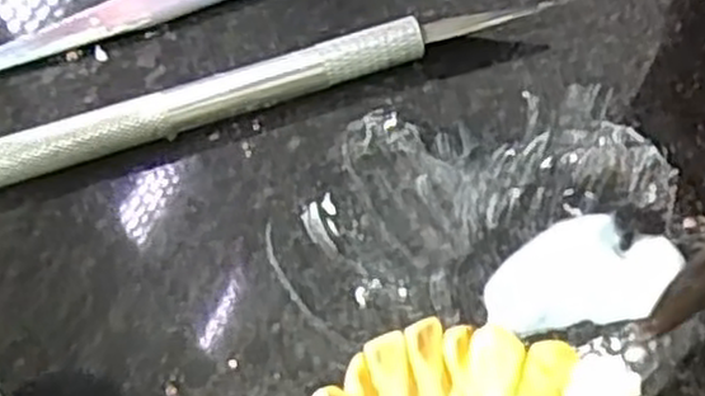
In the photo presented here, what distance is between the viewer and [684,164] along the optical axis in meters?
0.160

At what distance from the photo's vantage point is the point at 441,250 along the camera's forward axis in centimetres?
15.5

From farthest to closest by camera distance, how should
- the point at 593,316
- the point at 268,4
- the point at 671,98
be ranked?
the point at 268,4 → the point at 671,98 → the point at 593,316

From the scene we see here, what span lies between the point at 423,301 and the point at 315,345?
0.019 meters

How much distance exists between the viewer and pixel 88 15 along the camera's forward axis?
0.611 feet

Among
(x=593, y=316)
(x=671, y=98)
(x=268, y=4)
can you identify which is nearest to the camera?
(x=593, y=316)

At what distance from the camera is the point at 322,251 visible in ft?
0.516

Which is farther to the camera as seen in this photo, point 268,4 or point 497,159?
point 268,4

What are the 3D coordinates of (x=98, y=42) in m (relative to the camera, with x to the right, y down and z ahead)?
(-0.049, -0.030, 0.184)

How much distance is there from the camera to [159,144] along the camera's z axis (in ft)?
0.557

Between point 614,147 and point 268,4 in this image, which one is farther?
point 268,4

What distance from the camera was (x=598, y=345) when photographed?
14.5cm

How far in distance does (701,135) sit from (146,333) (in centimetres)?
10.2

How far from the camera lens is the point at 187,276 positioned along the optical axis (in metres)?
0.157

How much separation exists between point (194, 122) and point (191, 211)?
17 mm

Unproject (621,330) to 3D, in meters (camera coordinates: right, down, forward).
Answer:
(0.043, 0.021, 0.145)

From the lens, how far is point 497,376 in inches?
4.58

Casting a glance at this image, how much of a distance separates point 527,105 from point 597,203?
24 mm

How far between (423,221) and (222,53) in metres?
0.054

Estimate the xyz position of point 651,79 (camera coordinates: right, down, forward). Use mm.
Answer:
(55, -22, 169)

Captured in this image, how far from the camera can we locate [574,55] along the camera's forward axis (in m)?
0.174
